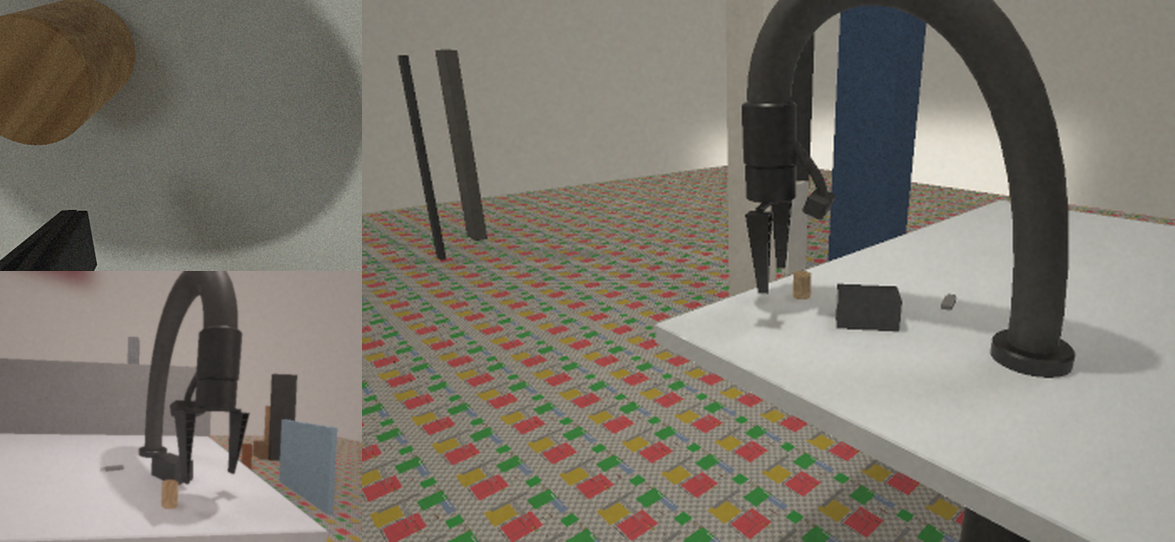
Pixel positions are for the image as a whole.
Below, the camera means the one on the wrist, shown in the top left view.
Gripper-view vertical move to the cylinder:
up
fingertip plane to the cylinder:
1.0 centimeters
